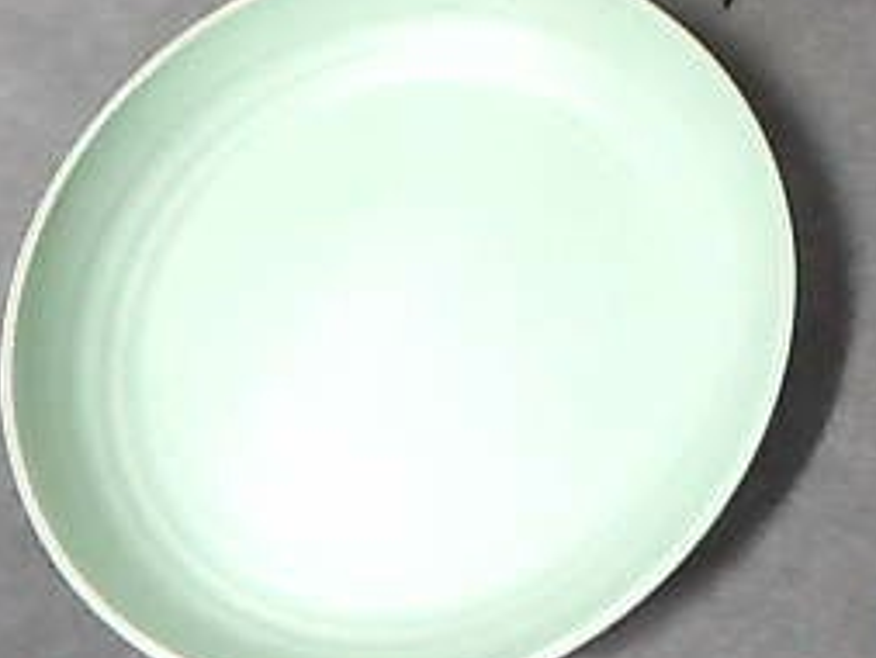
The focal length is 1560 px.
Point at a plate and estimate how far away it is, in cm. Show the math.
Pixel: (399, 306)
Opposite edges: (106, 619), (689, 36)
Size in the image = sqrt((689 - 106)**2 + (619 - 36)**2) = 824 px
Actual size ~ 19.7 cm
Depth = focal length * actual size / size in the image = 1560 * 19.7 / 824 = 37.3 cm
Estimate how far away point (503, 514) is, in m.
0.369
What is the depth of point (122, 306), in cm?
40.8
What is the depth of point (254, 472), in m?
0.389
